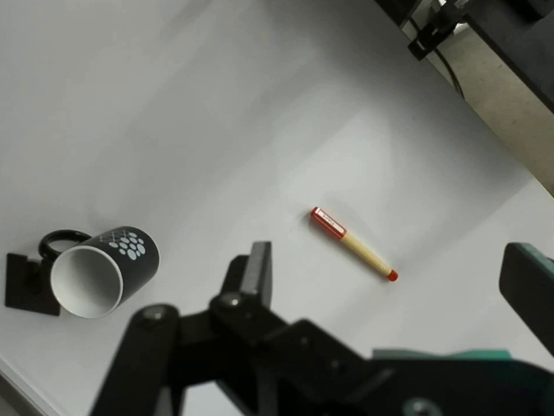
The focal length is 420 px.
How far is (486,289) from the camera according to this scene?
19.62 inches

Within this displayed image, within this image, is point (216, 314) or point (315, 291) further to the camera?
point (315, 291)

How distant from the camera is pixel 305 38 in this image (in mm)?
483

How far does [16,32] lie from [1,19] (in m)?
0.023

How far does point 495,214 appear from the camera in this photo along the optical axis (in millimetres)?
483

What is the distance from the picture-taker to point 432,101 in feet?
1.555

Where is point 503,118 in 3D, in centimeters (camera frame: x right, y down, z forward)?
(66.5, -26.4, 120.3)

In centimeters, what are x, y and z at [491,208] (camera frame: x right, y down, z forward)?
(25.3, 0.0, 48.3)

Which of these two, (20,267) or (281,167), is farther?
(20,267)

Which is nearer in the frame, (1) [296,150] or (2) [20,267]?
(1) [296,150]

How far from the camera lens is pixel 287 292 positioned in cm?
53.7

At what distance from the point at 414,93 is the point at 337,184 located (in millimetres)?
136

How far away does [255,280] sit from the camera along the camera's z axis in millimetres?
127

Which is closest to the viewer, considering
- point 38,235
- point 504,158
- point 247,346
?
point 247,346

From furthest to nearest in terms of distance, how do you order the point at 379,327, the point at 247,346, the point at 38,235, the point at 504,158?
the point at 38,235 → the point at 379,327 → the point at 504,158 → the point at 247,346

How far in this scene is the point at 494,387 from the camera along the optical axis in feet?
0.279

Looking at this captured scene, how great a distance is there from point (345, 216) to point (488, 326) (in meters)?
0.222

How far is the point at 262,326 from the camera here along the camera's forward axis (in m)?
0.104

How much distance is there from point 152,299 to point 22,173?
228 mm

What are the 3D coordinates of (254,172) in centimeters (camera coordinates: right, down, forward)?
(-2.7, -4.3, 51.8)

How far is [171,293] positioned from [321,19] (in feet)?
1.256

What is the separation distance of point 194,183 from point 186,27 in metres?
0.182

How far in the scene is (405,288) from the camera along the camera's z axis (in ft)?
1.684
